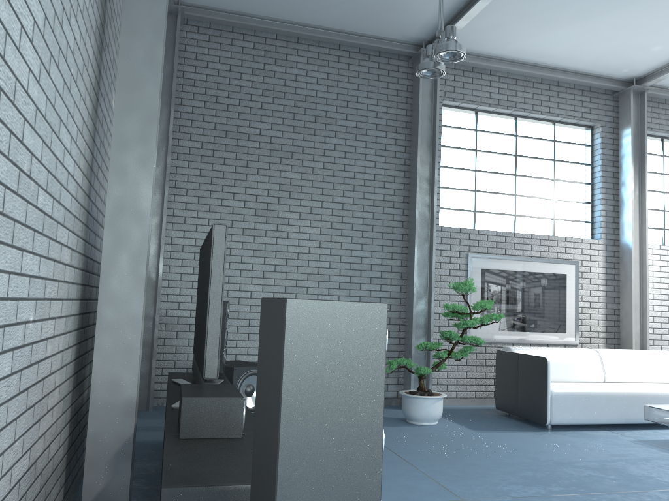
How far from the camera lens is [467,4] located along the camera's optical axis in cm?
556

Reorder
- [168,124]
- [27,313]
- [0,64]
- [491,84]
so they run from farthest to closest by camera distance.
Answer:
[491,84], [168,124], [27,313], [0,64]

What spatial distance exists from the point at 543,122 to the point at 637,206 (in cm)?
154

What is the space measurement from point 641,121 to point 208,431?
695 cm

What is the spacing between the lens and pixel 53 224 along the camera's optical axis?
2.09 metres

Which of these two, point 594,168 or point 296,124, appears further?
point 594,168

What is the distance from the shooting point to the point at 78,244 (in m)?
2.63

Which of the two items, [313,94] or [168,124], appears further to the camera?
[313,94]

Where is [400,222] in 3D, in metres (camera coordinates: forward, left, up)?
(6.48, -0.73, 0.32)

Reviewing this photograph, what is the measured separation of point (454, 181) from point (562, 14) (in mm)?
2096

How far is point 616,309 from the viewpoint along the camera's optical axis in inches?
282

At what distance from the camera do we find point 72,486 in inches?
115

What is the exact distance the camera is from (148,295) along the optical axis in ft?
18.0

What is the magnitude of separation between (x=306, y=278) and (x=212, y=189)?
1.34 meters

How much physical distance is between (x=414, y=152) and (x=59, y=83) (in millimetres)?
4752

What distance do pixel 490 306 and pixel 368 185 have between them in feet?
6.53

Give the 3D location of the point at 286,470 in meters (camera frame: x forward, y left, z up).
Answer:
(1.15, 0.10, -0.44)

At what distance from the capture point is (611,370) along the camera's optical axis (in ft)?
20.1

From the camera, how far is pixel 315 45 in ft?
20.9

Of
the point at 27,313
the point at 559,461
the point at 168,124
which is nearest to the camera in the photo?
the point at 27,313

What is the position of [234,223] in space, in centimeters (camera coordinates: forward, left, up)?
(598, 103, 28)

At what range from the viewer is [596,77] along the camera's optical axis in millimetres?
7107

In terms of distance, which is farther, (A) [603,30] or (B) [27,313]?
(A) [603,30]
